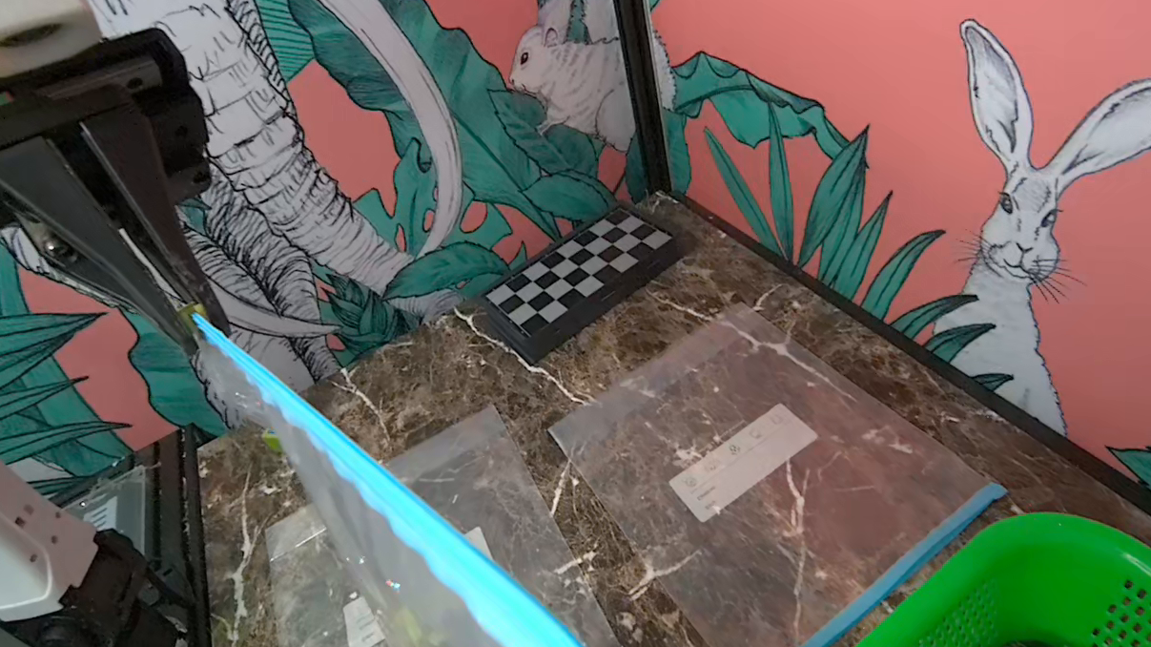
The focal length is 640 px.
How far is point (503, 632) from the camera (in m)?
0.104
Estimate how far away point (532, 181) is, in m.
0.900
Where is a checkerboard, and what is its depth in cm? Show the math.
Position in the image: (590, 269)
Edge pixels: (500, 335), (652, 224)
Size in pixels = √((652 − 500)² + (335 − 224)²) = 188 px
Actual size ≈ 24.0 cm
Distance from the camera = focal length × actual size / size in pixels = 640 × 24.0 / 188 = 81.7 cm
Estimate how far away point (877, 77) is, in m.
0.578
